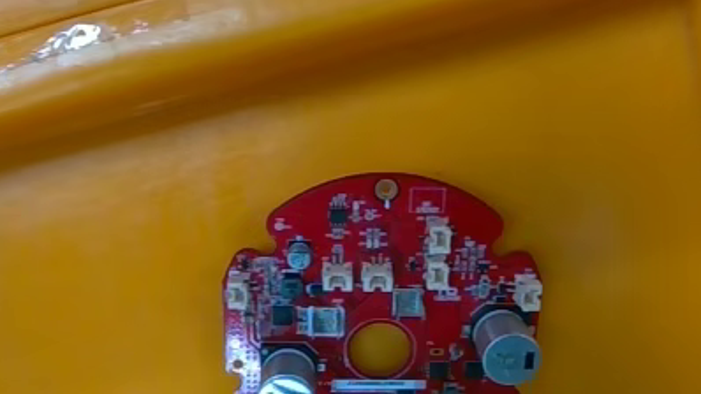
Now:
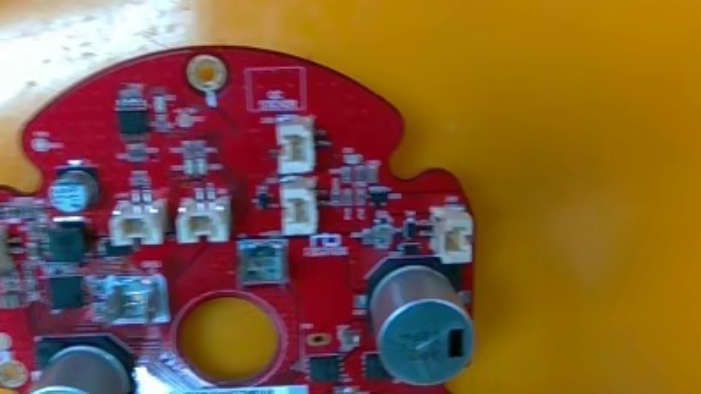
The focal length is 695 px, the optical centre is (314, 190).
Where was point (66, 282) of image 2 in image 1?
[282, 309]
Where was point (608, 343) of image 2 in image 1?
[621, 363]
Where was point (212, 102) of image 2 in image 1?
[387, 206]
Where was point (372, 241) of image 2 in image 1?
[477, 293]
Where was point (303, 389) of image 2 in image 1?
[423, 383]
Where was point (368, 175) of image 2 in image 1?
[478, 253]
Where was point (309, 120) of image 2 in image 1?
[446, 220]
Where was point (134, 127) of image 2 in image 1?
[338, 219]
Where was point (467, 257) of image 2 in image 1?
[537, 308]
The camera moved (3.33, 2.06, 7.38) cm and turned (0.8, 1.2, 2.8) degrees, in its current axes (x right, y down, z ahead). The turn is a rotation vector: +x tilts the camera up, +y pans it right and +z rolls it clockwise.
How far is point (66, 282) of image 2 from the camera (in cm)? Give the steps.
Match in image 1: (282, 309)
Lens distortion: small
Corrected for the turn = (282, 309) rotated by (-0.8, -1.2, -2.8) degrees = (273, 321)
Disparity in x = 273 - 66 = 207 px
Pixels from centre = 273 - 314 = -41 px
Depth = (focal length * move right - pixels from centre * move ahead) / disparity = (695 * 3.33 - (-41) * 7.38) / 207 = (2314.35 - (-302.58)) / 207 = 2616.93 / 207 = 12.6 cm
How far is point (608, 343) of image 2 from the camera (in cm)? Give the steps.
Match in image 1: (621, 363)
Lens distortion: small
Corrected for the turn = (621, 363) rotated by (-0.8, -1.2, -2.8) degrees = (613, 357)
Disparity in y = 357 - 343 = 14 px
Pixels from centre = 357 - 190 = 167 px
Depth = (focal length * move down - pixels from centre * move ahead) / disparity = (695 * 2.06 - 167 * 7.38) / 14 = (1431.7 - 1232.46) / 14 = 199.24 / 14 = 14.2 cm
